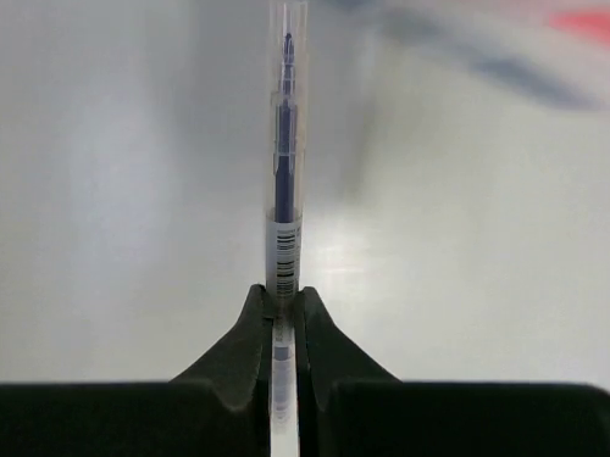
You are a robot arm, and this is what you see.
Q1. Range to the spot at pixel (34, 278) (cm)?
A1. about 21.4 cm

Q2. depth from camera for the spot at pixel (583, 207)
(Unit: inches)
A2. about 7.8 in

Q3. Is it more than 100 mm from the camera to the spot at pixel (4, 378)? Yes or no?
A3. yes

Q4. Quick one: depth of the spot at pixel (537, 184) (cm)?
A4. about 19.5 cm

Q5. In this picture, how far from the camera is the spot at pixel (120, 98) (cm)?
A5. about 18.3 cm

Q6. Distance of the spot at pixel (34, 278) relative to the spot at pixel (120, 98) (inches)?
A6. about 3.7 in

